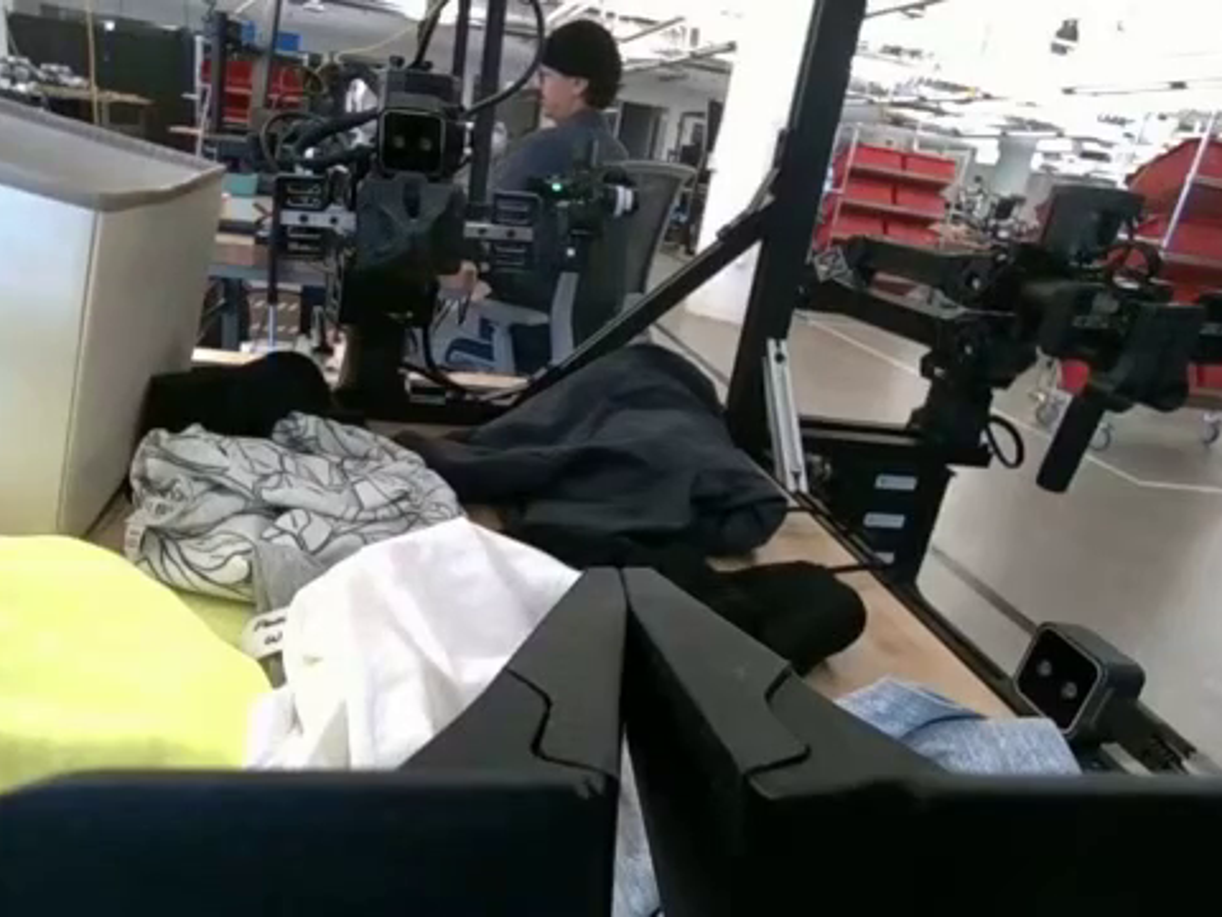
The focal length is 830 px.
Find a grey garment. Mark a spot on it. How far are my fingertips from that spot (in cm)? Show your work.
Where the fingertips would meet: at (629, 611), depth: about 11.0 cm
Grey garment: at (255, 508), depth: about 46.1 cm
Forward = object depth - fingertip depth = 46.1 - 11.0 = 35.1 cm
Right of the fingertips: about -17.7 cm
Down from the fingertips: about 0.4 cm
Straight-line distance = sqrt(forward^2 + right^2 + down^2) = sqrt(35.1^2 + (-17.7)^2 + 0.4^2) = 39.3 cm
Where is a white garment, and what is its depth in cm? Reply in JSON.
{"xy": [413, 620], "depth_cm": 34.4}
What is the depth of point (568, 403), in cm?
72.6
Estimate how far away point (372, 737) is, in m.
0.281
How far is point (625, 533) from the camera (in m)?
0.534
